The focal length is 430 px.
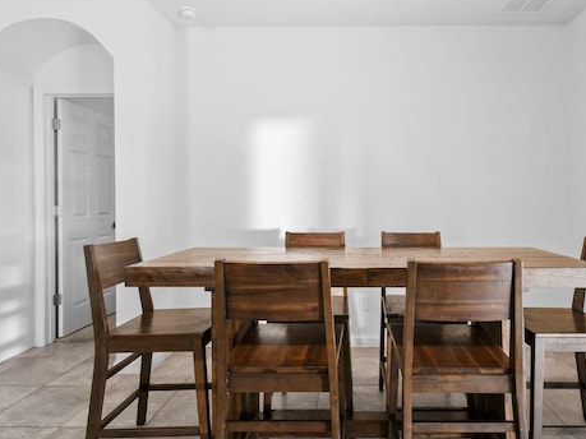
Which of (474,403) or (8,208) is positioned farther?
(8,208)

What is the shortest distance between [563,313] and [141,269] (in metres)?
1.91

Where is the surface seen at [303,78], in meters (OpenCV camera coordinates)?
(0.09, -1.16, 3.57)

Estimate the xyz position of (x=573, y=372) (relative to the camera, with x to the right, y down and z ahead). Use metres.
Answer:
(1.86, 1.01, 2.76)

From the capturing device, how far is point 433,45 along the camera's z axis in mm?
3483

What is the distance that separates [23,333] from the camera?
3513mm

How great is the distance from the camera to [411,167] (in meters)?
3.49

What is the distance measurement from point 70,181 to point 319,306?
3172mm

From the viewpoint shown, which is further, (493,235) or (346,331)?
(493,235)

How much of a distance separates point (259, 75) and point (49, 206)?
6.62 ft

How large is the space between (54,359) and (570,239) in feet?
13.3

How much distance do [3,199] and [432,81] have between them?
3400 millimetres

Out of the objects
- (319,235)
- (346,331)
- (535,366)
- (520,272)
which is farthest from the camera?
(319,235)

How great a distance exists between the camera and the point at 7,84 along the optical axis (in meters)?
3.38

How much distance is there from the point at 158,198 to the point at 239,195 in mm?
651

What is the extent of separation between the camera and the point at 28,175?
3573 mm

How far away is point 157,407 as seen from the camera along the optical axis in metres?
2.45

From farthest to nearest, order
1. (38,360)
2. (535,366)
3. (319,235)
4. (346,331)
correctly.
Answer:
(38,360) → (319,235) → (346,331) → (535,366)

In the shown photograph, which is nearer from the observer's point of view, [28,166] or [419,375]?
[419,375]

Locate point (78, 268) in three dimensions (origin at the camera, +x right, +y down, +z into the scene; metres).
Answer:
(-1.88, 0.43, 3.94)

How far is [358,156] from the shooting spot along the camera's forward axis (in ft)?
11.6

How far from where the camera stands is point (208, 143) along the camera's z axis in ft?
11.9

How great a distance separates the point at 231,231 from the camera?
3.62m
